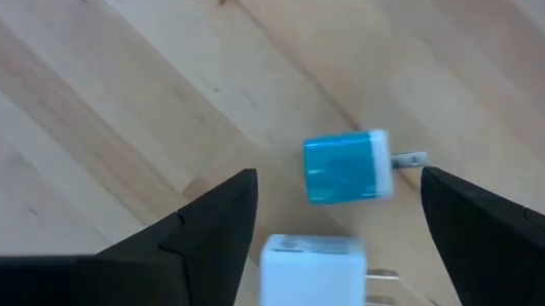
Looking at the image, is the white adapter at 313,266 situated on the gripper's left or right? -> Left
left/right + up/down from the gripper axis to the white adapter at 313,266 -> Left: 11 millimeters, then down: 50 millimeters
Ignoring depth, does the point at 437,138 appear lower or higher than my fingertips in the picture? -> Higher
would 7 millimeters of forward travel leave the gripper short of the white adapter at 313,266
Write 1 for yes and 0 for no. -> 1
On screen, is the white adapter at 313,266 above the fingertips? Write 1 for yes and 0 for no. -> 0
